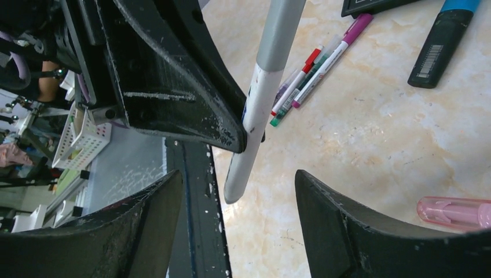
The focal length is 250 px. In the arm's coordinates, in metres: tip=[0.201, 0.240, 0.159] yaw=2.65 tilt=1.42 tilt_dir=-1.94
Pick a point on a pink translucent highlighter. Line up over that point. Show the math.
Pink translucent highlighter: pixel (459, 214)
Spot straight below the gripper: (239, 175)
Gap right in the picture: about 0.097 m
Gap up in the picture: about -0.014 m
Picture right, in the arm's axes = (cos(yaw), sin(yaw)) = (cos(2.65), sin(2.65)) = (-0.882, 0.472)
Picture up, in the arm's axes = (-sin(yaw), cos(yaw)) = (-0.472, -0.882)
Move = gap right * picture right + gap up * picture up = 0.097 * (-0.882, 0.472) + (-0.014) * (-0.472, -0.882) = (-0.079, 0.058) m
New position = tip + move = (0.201, 0.240) + (-0.079, 0.058) = (0.122, 0.298) m
Length of the move = sqrt((-0.079)^2 + 0.058^2) = 0.098 m
Already lined up (within 0.02 m)? 0.098 >= 0.02, so no
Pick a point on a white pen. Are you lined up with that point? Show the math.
White pen: pixel (285, 11)
Spot straight below the gripper: (239, 175)
Gap right in the picture: about 0.068 m
Gap up in the picture: about 0.028 m
Picture right, in the arm's axes = (cos(yaw), sin(yaw)) = (cos(2.65), sin(2.65)) = (-0.882, 0.472)
Picture up, in the arm's axes = (-sin(yaw), cos(yaw)) = (-0.472, -0.882)
Move = gap right * picture right + gap up * picture up = 0.068 * (-0.882, 0.472) + 0.028 * (-0.472, -0.882) = (-0.073, 0.007) m
New position = tip + move = (0.201, 0.240) + (-0.073, 0.007) = (0.128, 0.247) m
Length of the move = sqrt((-0.073)^2 + 0.007^2) = 0.073 m
Lined up (within 0.02 m)? 0.073 >= 0.02, so no
